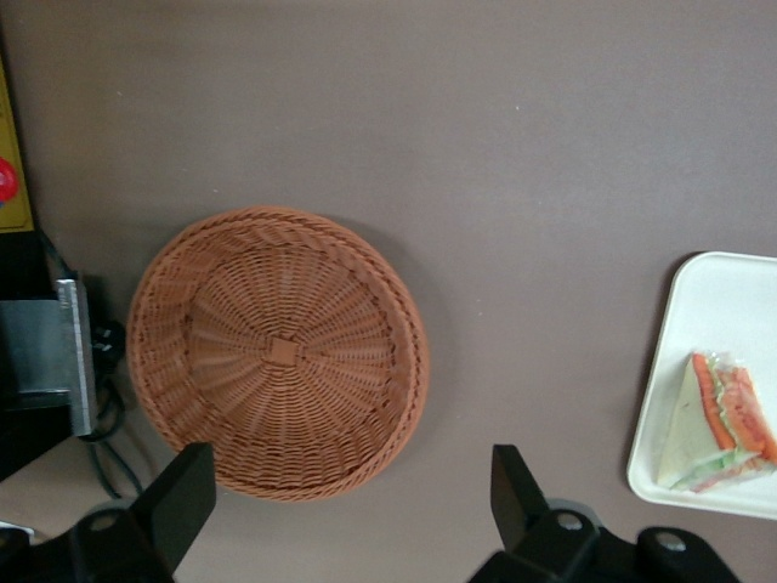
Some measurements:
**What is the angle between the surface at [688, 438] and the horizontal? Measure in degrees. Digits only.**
86

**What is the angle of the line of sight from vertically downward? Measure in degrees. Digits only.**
13

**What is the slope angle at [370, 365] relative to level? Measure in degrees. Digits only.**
8

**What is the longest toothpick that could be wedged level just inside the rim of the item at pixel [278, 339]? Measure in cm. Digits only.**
27

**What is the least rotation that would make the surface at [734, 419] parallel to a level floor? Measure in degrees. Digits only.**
67

